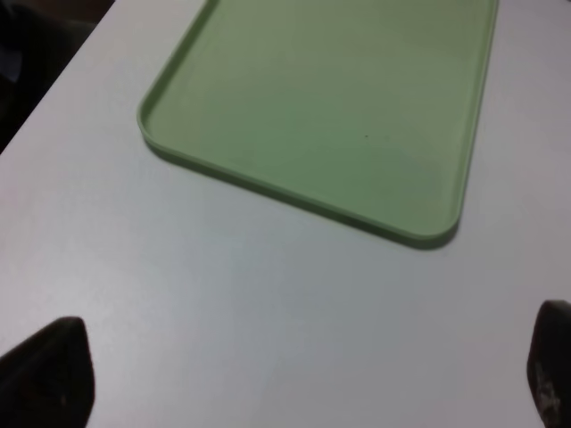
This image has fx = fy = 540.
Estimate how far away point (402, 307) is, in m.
0.376
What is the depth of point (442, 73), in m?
0.493
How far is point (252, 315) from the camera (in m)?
0.361
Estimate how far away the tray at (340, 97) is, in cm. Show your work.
True size ≈ 26.4 cm
Edges: (163, 71), (476, 127)
Size in the image = √((476 - 163)² + (127 - 71)²) = 318 px
Depth = focal length × true size / size in the image = 540 × 26.4 / 318 = 44.8 cm
